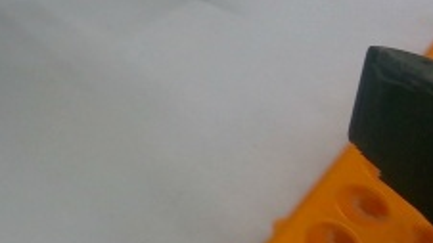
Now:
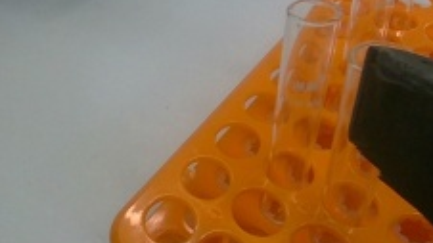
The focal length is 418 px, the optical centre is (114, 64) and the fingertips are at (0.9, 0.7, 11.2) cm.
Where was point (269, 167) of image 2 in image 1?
[403, 242]
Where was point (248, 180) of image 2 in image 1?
out of view
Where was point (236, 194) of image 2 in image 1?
out of view
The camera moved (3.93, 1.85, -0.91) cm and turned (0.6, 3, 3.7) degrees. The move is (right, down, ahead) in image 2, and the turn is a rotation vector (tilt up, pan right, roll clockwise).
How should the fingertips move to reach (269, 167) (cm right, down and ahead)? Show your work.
In image 1: (403, 242)
Lens distortion: small
With the camera's turn undone = (403, 242) rotated by (-0.6, -3, -3.7) degrees = (383, 223)
Shift in x = 383 - 269 = 114 px
Pixels from centre = 383 - 114 = 269 px
Depth = (focal length · move right - pixels from centre · move ahead) / shift = (418 · 3.93 - 269 · (-0.91)) / 114 = (1642.74 - (-244.79)) / 114 = 1887.53 / 114 = 16.6 cm
Right of the camera = (x - centre x) · depth / focal length = (269 - 114) · 16.6 / 418 = 6.2 cm
Down from the camera = (y - centre y) · depth / focal length = (167 - 64) · 16.6 / 418 = 4.1 cm
Offset = (right, down, depth) - fingertips = (6.2, 4.1, 16.6) - (0.9, 0.7, 11.2) = (5.3, 3.4, 5.4) cm
Between the fingers? no
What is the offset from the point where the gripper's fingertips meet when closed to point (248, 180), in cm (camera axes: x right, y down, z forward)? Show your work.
In image 1: out of view, so can't triangulate
Estimated depth ≈ 15.7 cm
Right of the camera = (x - centre x) · depth / focal length = (248 - 114) · 15.7 / 418 = 5.0 cm
Down from the camera = (y - centre y) · depth / focal length = (180 - 64) · 15.7 / 418 = 4.4 cm
Offset = (right, down, depth) - fingertips = (5.0, 4.4, 15.7) - (0.9, 0.7, 11.2) = (4.1, 3.7, 4.5) cm
Between the fingers? no
